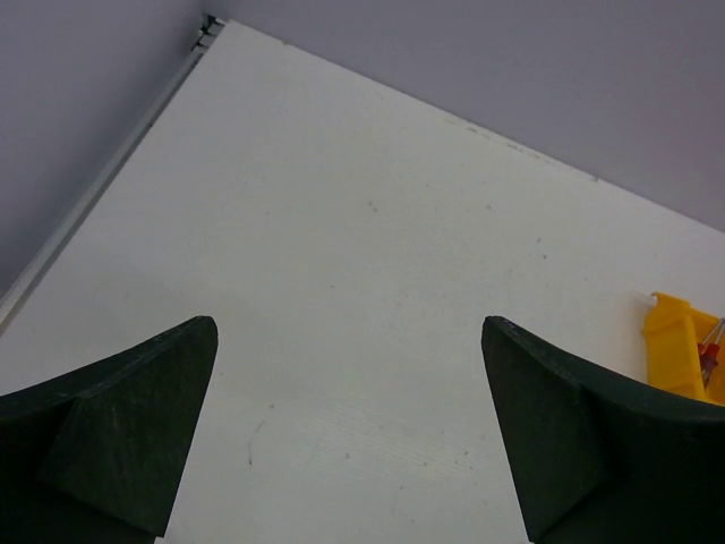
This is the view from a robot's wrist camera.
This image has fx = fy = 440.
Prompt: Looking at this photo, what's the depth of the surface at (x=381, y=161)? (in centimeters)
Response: Its depth is about 63.4 cm.

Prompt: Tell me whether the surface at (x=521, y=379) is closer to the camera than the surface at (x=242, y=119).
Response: Yes

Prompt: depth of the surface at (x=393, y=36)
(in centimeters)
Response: 64.4 cm or so.

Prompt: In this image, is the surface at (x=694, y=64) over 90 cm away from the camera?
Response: No

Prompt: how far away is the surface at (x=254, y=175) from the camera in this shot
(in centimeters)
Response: Around 56.5 cm.

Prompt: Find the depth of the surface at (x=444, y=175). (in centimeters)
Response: 65.7 cm or so.

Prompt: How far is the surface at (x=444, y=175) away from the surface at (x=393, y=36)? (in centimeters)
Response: Roughly 21.5 cm in a straight line.

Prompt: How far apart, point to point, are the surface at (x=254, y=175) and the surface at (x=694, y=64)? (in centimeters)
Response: I get 59.3 cm.

